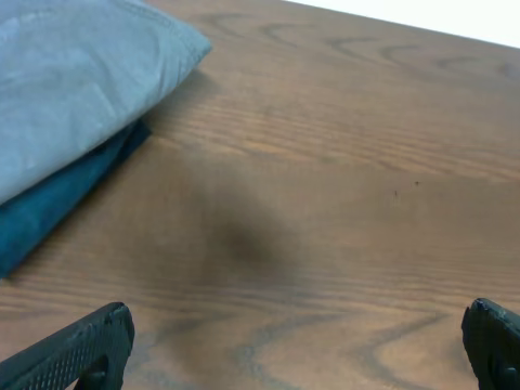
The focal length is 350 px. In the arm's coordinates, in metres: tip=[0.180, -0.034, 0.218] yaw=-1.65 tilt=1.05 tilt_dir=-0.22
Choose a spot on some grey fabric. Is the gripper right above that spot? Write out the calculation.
Grey fabric: pixel (66, 65)
Going straight down, the gripper lands at: (228, 388)
Offset right in the image ≈ -0.166 m
Offset up in the image ≈ 0.218 m
Image right, in the arm's axes = (cos(yaw), sin(yaw)) = (cos(-1.65), sin(-1.65)) = (-0.079, -0.997)
Image up, in the arm's axes = (-sin(yaw), cos(yaw)) = (0.997, -0.079)
Move = offset right × image right + offset up × image up = -0.166 × (-0.079, -0.997) + 0.218 × (0.997, -0.079) = (0.230, 0.148) m
Target = tip + move = (0.180, -0.034) + (0.230, 0.148) = (0.410, 0.114) m
Length of the move = √(0.230² + 0.148²) = 0.274 m
Lined up (within 0.02 m)? 0.274 ≥ 0.02, so no
